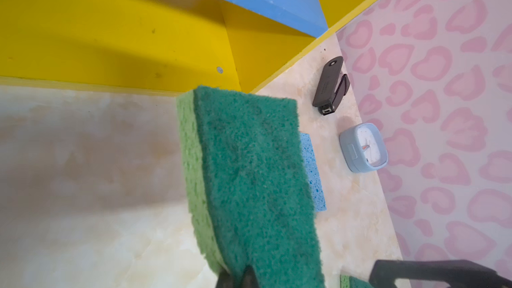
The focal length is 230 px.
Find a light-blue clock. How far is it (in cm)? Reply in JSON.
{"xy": [361, 139], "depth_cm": 44.8}
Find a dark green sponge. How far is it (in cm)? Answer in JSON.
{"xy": [247, 181], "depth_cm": 10.0}
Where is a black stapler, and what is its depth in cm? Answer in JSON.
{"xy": [329, 93], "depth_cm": 43.4}
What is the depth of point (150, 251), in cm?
20.4
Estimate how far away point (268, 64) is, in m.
0.279
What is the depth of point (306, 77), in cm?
46.4
